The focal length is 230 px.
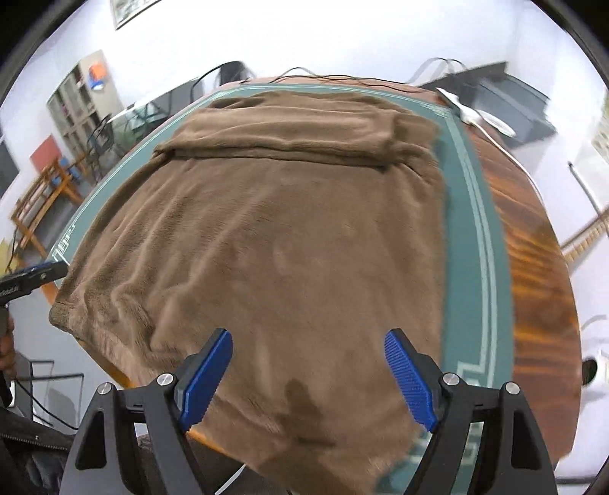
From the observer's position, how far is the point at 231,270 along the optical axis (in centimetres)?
18.1

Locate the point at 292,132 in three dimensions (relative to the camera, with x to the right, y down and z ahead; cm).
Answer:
(-1.9, -17.2, 26.8)

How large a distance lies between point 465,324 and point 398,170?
0.574ft

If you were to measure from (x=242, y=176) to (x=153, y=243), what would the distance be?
126 mm

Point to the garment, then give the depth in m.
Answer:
(289, 236), 0.199 m

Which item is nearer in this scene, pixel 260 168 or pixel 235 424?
pixel 235 424

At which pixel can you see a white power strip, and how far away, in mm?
[480, 118], 382 mm

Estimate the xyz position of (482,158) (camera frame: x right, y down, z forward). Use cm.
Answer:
(31.5, -19.5, 30.4)

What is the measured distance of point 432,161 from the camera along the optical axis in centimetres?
22.4

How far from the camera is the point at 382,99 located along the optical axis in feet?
1.219

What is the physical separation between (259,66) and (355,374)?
229.1 cm

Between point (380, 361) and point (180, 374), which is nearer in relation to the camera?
point (180, 374)

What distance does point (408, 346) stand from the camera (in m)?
0.091

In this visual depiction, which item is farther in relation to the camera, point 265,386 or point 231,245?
point 231,245

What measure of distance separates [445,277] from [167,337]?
0.746 feet

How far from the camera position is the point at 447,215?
21.9 centimetres

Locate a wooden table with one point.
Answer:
(541, 267)

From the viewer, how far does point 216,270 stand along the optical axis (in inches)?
7.13

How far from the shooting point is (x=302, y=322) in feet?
0.516

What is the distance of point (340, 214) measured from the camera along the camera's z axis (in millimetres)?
211
